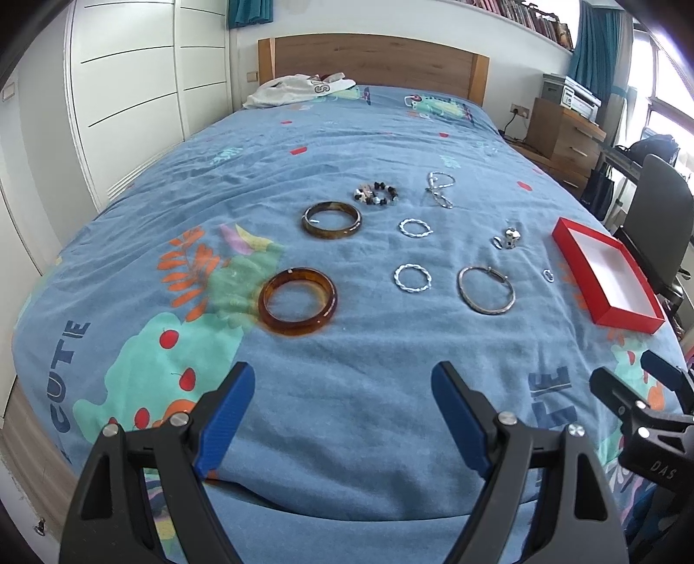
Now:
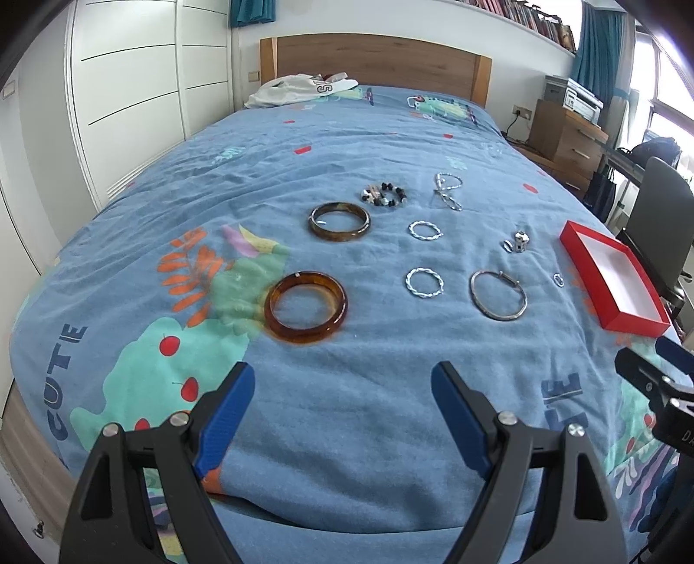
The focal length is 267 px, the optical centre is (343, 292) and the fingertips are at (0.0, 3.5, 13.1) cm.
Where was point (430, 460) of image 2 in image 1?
[414, 448]
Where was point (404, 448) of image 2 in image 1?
[389, 435]
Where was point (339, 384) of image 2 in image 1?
[327, 373]
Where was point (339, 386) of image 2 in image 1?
[326, 375]
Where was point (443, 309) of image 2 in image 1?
[429, 303]
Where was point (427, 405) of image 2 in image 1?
[412, 394]
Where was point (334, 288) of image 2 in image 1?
[324, 284]
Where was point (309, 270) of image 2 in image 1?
[301, 267]
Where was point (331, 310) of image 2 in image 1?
[321, 304]
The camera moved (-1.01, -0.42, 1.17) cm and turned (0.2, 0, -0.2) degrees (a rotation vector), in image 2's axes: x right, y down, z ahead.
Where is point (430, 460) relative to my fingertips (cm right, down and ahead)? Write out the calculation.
In image 1: (414, 448)
Lens distortion: too large to triangulate
Depth ~ 15.0 cm
Right of the camera ~ 6.0 cm
Down from the camera ~ 11.6 cm
Offset = (right, down, depth) - fingertips = (6.0, 11.6, 15.0) - (0.0, 3.5, 13.1) = (6.0, 8.1, 1.9) cm
Between the fingers? no
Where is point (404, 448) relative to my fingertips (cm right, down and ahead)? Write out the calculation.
In image 1: (389, 435)
Lens distortion: too large to triangulate
Depth ~ 15.6 cm
Right of the camera ~ 4.2 cm
Down from the camera ~ 10.7 cm
Offset = (right, down, depth) - fingertips = (4.2, 10.7, 15.6) - (0.0, 3.5, 13.1) = (4.2, 7.2, 2.5) cm
Between the fingers? no
